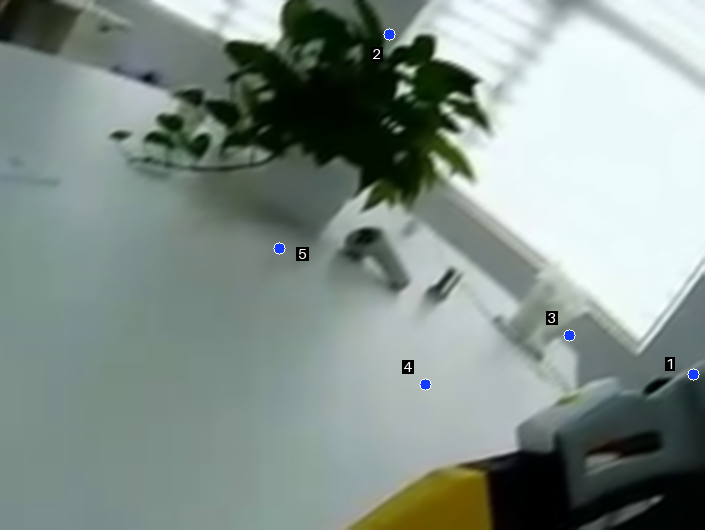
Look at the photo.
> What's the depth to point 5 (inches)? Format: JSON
{"estimate_in": 27.4}
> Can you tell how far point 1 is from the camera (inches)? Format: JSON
{"estimate_in": 5.4}
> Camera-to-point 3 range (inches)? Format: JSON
{"estimate_in": 86.8}
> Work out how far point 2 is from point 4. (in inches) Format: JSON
{"estimate_in": 95.2}
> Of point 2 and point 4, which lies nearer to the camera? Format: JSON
{"estimate": "point 4"}
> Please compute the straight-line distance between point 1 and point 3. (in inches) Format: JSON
{"estimate_in": 88.4}
